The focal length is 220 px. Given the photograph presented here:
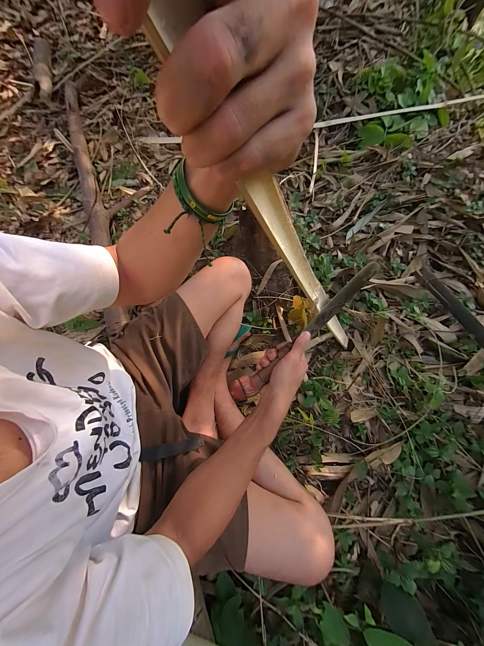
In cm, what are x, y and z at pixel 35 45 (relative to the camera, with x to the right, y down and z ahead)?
(-112.8, -151.6, 122.5)

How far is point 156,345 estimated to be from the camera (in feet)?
1.598

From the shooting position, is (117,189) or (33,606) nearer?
(33,606)

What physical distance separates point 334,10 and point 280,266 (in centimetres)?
149.8

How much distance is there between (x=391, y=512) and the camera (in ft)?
1.810

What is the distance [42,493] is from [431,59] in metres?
1.866

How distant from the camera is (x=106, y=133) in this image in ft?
3.259

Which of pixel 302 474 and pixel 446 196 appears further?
pixel 446 196

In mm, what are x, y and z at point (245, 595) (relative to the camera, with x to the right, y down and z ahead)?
(8, 624, 513)

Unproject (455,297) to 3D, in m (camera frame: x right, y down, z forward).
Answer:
(0.663, -0.080, 0.695)

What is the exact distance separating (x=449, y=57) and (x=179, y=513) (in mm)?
2214

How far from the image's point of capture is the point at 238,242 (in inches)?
27.93

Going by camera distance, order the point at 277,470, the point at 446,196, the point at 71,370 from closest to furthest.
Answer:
1. the point at 71,370
2. the point at 277,470
3. the point at 446,196

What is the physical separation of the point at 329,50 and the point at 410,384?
159.1 cm

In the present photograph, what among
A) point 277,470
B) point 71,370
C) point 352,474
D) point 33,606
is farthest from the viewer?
point 352,474

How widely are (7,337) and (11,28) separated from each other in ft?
7.077

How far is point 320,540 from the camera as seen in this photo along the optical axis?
1.299ft

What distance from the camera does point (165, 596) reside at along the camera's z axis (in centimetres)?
22.5

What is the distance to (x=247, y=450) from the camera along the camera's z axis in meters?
0.334

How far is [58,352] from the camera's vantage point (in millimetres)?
285

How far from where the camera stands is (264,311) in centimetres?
68.8

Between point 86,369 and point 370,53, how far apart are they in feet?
5.827

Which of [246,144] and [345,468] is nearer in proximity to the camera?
[246,144]
